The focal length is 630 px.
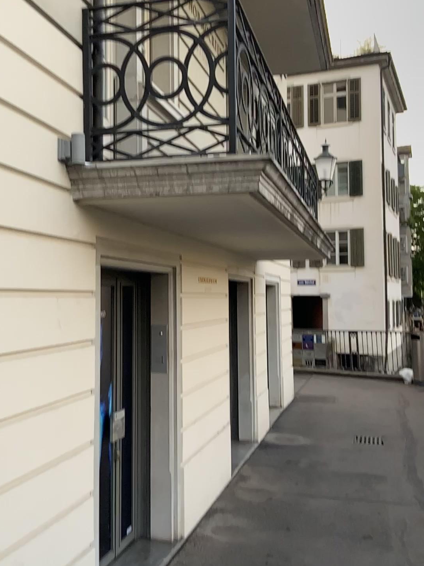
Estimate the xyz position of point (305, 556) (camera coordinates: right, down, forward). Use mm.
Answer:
(686, 2013, 4771)

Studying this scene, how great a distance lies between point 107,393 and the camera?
15.6ft

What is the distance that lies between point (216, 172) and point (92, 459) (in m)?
1.67

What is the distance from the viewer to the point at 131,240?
422 cm

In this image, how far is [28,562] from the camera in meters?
2.84

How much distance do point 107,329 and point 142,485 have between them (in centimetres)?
126

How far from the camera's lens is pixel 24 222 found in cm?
284

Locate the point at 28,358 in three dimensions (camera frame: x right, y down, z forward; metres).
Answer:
(-0.84, 0.35, 2.88)

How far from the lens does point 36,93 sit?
2.96 metres

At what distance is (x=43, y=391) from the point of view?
301 cm

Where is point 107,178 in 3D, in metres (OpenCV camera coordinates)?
(-0.53, -0.53, 3.17)

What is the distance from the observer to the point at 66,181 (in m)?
3.23

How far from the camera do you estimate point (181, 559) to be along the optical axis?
15.2 feet

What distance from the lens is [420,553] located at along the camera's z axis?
491cm
